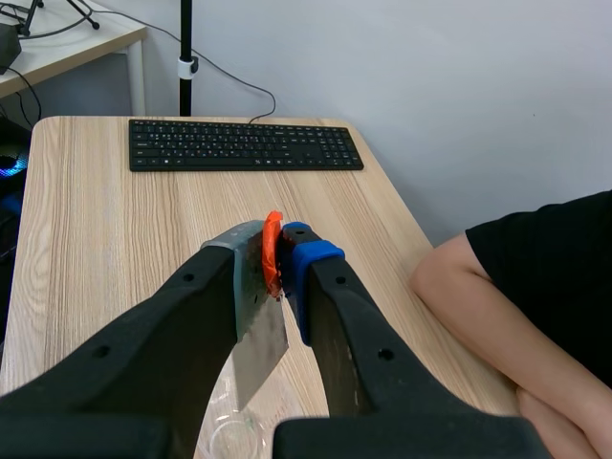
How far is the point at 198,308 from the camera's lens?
0.276ft

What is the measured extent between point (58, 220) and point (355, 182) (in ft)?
1.55

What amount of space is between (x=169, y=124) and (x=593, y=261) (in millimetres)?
648

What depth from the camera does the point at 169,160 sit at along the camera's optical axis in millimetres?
596

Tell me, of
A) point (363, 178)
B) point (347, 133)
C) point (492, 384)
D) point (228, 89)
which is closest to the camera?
point (492, 384)

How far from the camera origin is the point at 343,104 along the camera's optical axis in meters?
0.80

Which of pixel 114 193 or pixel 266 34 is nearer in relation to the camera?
pixel 114 193

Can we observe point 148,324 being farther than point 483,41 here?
No

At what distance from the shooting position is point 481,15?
610 millimetres

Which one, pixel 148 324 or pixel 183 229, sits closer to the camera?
pixel 148 324

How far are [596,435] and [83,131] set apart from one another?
0.81 meters

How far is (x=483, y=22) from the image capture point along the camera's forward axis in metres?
0.61

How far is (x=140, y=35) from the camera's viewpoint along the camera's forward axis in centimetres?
85.2

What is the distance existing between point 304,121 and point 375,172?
0.18 meters

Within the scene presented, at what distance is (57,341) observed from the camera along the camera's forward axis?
1.312ft

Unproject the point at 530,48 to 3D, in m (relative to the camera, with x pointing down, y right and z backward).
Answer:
(-0.296, 0.360, -0.610)

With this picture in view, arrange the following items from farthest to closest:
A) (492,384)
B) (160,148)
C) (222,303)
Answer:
(160,148) → (492,384) → (222,303)

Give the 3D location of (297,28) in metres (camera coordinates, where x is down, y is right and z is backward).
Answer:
(-0.393, -0.028, -0.732)

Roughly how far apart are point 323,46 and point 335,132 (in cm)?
16.9

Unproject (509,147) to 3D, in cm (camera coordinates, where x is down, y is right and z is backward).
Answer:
(-15.5, 38.1, -71.9)

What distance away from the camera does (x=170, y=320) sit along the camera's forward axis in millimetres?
74

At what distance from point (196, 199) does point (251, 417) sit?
32.5cm

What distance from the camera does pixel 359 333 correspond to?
7.1cm
